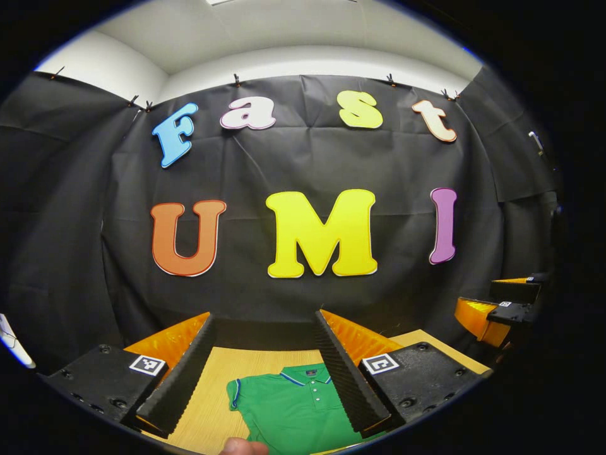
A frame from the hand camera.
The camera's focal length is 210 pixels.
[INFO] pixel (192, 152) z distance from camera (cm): 67.8
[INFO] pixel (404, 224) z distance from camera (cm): 62.4
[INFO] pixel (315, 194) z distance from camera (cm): 63.8
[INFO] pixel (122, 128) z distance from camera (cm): 58.0
